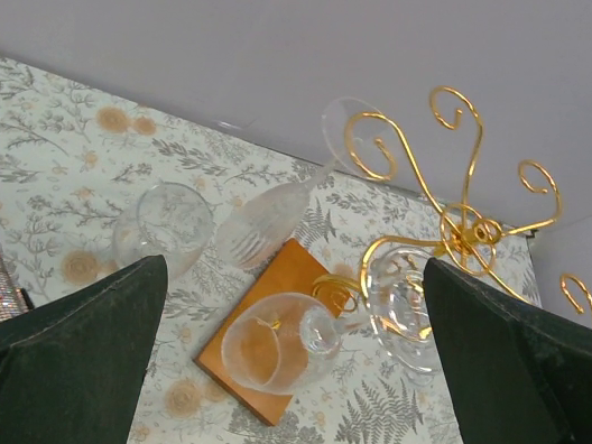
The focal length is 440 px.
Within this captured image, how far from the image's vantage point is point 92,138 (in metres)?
0.55

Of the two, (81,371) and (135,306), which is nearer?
(81,371)

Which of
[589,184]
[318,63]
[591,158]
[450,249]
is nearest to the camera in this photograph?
[450,249]

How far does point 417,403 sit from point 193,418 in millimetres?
336

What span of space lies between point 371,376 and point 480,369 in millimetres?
552

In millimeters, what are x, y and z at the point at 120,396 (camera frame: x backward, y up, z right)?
(-113, -45, -45)

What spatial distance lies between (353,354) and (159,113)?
0.43m

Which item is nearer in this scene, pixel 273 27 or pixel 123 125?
pixel 273 27

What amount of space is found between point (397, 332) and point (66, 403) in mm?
173

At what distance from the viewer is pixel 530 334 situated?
0.08 m

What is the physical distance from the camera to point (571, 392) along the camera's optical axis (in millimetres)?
70

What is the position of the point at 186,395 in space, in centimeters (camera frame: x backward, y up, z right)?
(-48.8, -19.1, -12.1)

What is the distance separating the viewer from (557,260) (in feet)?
3.15

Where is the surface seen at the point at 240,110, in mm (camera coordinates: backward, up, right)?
(-632, 161, -80)

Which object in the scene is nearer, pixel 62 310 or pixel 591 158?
pixel 62 310

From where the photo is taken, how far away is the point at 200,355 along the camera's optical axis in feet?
1.62

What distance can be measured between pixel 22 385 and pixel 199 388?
45.7 centimetres

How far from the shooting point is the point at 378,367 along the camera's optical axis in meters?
0.63

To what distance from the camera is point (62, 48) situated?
527 mm

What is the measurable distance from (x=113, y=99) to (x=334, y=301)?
1.325 feet

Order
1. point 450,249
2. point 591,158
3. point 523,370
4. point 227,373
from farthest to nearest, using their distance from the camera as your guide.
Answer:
point 591,158 > point 227,373 > point 450,249 > point 523,370

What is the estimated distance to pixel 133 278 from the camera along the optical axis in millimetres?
122

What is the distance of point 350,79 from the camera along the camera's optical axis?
576mm
